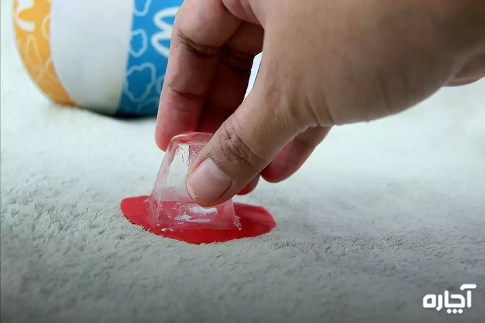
the ice cube located at (177,194) grip opening ... 33 mm
depth reading for the ice cube located at (177,194) ... 301 mm
